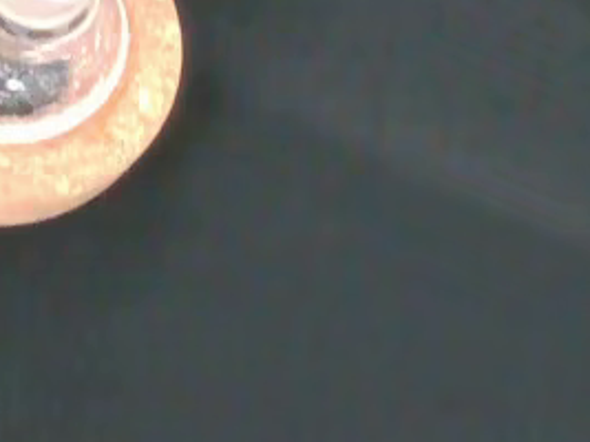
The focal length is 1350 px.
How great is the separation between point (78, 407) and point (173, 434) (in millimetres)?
24

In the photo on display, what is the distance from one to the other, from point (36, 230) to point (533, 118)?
14.4 cm

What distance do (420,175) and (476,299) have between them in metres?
0.038

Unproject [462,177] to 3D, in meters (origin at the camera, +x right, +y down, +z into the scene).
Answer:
(0.047, -0.012, 0.378)

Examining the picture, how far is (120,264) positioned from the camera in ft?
1.136

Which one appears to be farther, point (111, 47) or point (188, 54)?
point (188, 54)

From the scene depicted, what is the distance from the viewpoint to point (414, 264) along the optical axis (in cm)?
37.0

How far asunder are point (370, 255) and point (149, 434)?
7.4 cm

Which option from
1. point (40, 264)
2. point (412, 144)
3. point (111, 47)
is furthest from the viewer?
point (412, 144)

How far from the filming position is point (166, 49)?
32.8cm

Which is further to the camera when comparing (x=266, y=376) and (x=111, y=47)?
(x=266, y=376)

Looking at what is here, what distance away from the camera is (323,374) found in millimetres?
357

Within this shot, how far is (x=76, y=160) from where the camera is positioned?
1.042ft

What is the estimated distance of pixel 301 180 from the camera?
364mm

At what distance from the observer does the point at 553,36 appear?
395mm

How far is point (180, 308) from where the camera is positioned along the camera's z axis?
349 mm

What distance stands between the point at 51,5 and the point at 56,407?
11.1 cm

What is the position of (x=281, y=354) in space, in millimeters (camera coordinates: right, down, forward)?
(-3, 35, 355)

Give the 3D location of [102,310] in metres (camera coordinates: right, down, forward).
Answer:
(-0.047, 0.022, 0.343)

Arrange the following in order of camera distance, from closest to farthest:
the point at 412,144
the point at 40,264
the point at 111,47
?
the point at 111,47, the point at 40,264, the point at 412,144

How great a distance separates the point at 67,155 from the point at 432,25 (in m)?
0.120

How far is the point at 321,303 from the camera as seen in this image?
0.360 meters

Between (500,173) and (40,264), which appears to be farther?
(500,173)
